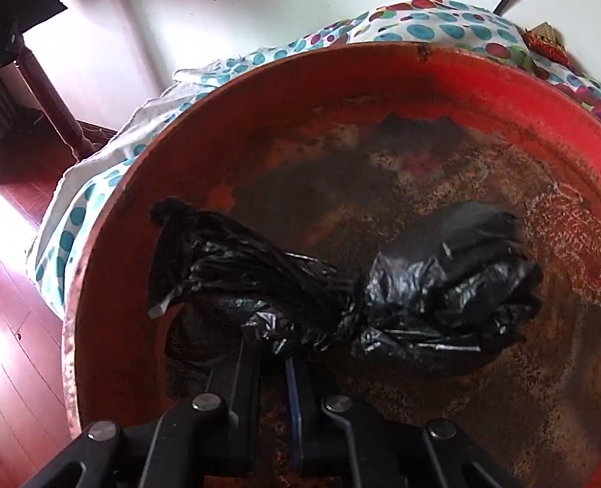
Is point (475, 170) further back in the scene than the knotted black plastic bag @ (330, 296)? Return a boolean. True
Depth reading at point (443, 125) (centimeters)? Around 20.0 cm.
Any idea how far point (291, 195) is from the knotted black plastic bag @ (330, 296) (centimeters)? Around 8.2 cm.
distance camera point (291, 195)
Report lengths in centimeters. Around 17.6 cm.
